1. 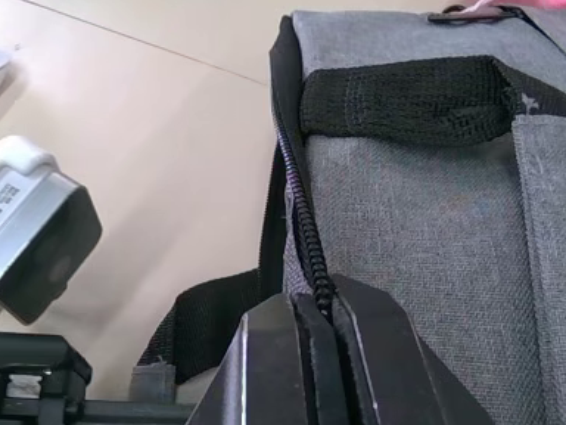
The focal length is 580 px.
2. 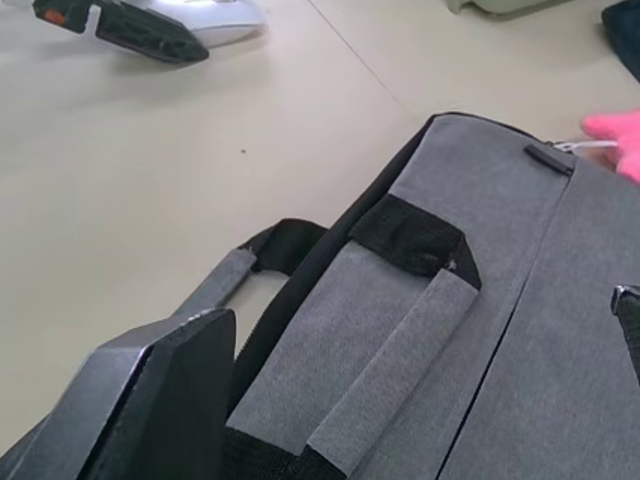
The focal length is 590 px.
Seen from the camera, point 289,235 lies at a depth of 320 millimetres.
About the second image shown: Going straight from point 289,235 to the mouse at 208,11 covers 200 millimetres.
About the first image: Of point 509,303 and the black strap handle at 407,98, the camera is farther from the black strap handle at 407,98.
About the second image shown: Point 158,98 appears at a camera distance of 392 millimetres.
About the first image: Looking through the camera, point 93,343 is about 224 millimetres away.
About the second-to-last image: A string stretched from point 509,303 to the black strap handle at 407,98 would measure 53 millimetres.
